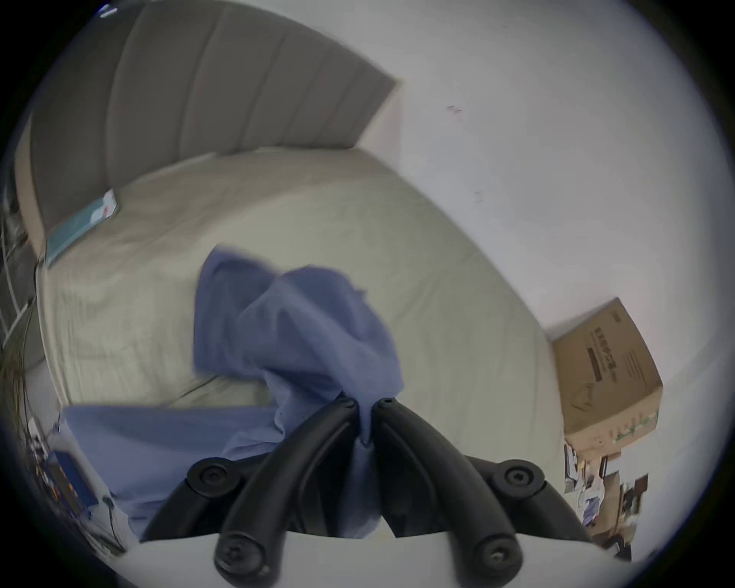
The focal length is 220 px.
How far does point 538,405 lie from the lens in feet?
1.599

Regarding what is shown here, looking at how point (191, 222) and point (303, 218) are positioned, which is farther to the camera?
point (303, 218)

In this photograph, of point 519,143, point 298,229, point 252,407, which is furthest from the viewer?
point 519,143

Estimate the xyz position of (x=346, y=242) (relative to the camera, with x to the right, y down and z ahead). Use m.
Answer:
(-0.041, -0.099, 0.402)

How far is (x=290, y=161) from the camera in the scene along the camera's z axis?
1.571ft

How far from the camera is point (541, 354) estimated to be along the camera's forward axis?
0.718 meters

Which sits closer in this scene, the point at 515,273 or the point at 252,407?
the point at 252,407

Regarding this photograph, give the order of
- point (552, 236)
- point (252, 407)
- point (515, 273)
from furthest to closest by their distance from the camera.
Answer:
point (515, 273) → point (552, 236) → point (252, 407)

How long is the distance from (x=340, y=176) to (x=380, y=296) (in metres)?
0.410

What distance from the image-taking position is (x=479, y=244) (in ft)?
2.974

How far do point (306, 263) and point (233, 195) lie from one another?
194 mm

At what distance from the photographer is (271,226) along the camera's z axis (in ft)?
1.062

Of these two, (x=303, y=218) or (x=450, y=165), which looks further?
(x=450, y=165)

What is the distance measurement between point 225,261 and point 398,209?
530 mm

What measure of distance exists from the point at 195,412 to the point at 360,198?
1.836 ft

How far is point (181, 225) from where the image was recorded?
0.757 ft

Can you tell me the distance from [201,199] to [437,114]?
2.990 ft

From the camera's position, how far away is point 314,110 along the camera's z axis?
466mm

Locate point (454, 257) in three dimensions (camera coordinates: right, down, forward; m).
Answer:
(0.279, -0.119, 0.657)

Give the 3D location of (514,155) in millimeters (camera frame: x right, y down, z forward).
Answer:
(593, -564, 632)

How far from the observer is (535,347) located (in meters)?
0.706

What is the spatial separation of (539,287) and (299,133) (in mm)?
1195

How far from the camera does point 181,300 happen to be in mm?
190
